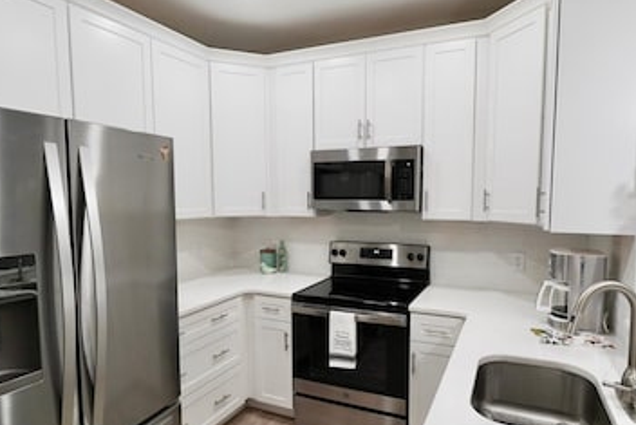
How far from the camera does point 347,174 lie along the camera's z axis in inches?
98.1

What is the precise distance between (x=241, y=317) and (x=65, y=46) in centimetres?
174

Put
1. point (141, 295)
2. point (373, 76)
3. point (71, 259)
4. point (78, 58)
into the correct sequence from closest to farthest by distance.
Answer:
point (71, 259)
point (141, 295)
point (78, 58)
point (373, 76)

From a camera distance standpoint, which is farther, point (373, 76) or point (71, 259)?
point (373, 76)

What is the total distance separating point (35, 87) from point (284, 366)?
198cm

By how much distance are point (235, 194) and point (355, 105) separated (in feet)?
3.40

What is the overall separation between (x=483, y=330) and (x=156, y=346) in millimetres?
1423

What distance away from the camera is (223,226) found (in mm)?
3231

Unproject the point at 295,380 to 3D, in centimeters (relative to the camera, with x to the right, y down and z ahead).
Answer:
(-13, 110, 243)

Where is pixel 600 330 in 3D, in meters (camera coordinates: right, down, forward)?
(1.29, 0.54, 1.57)

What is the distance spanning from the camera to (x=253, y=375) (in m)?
2.62

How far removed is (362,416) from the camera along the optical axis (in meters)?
2.20

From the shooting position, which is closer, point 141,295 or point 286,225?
point 141,295

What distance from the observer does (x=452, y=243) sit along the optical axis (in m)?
2.53

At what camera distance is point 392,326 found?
211 centimetres

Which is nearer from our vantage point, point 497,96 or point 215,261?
point 497,96

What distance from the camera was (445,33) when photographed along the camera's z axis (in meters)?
2.22

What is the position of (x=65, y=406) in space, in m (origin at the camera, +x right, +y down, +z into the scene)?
(-0.80, 0.63, 1.26)

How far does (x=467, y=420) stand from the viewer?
0.98 meters

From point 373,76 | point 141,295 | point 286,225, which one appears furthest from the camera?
point 286,225

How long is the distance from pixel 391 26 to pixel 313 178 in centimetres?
120

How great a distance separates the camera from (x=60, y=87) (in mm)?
1868

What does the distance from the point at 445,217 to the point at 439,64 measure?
917 millimetres
